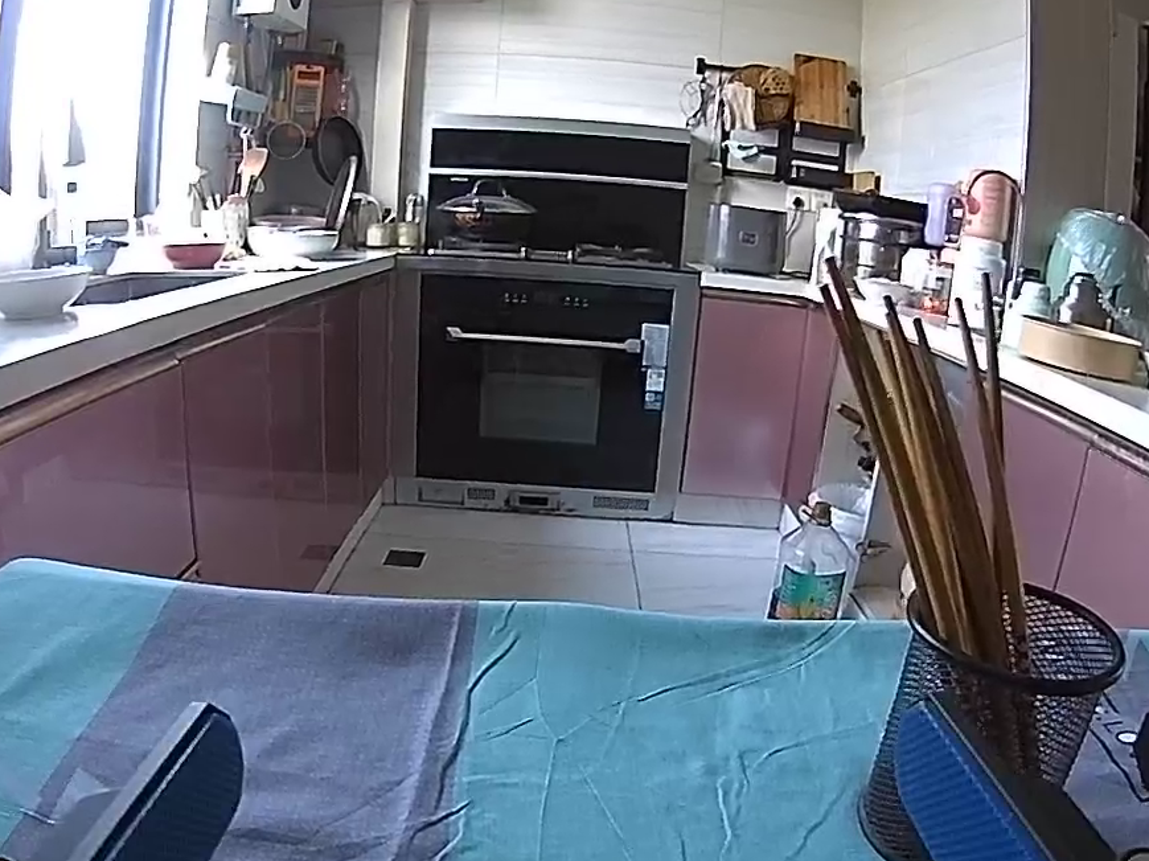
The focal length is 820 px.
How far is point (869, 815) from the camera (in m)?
0.292
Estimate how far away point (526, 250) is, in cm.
242.8
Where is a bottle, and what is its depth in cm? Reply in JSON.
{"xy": [812, 556], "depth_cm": 186.0}
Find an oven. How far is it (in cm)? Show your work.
Position in the image: (548, 394)
Edge pixels: (412, 378), (687, 394)
Span in pixels = sqrt((687 - 412)**2 + (394 - 378)**2) = 275 px
Physical span ~ 85.5 cm
Depth = focal length * physical span / span in pixels = 820 * 85.5 / 275 = 254.9 cm
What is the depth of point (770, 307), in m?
2.379
